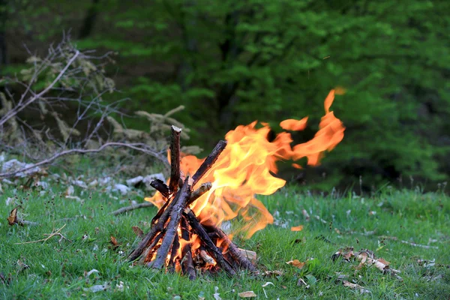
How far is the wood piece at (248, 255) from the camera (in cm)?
784.0
